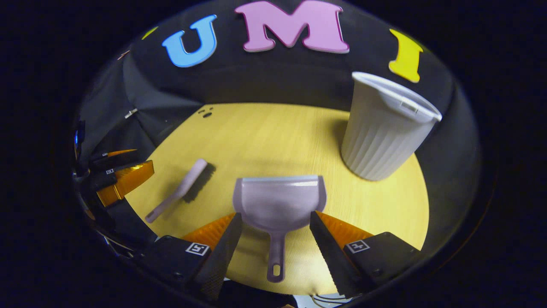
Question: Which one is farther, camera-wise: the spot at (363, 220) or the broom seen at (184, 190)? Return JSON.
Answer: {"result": "broom seen at (184, 190)"}

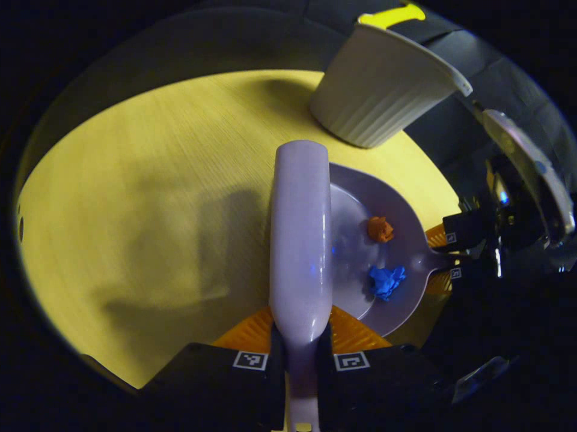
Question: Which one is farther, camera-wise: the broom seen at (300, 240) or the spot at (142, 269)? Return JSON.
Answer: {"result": "spot at (142, 269)"}

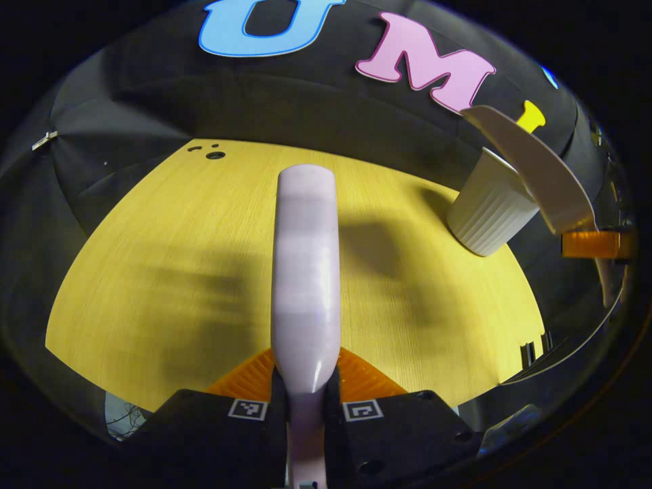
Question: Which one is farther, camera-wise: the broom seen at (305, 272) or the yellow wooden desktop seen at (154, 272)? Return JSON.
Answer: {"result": "yellow wooden desktop"}

